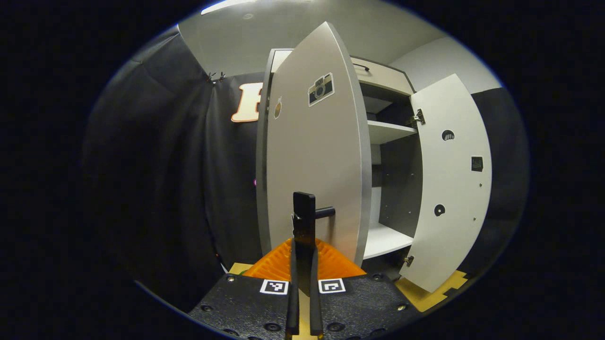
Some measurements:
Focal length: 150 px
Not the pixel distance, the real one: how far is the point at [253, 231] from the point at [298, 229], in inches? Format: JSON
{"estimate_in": 28.3}
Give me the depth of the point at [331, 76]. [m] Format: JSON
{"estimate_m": 0.127}
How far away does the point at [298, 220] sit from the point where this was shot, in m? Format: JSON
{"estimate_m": 0.112}
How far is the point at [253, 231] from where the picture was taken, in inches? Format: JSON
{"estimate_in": 28.0}
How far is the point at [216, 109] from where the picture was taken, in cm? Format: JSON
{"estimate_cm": 69.0}
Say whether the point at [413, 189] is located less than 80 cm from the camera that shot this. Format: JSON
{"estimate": true}
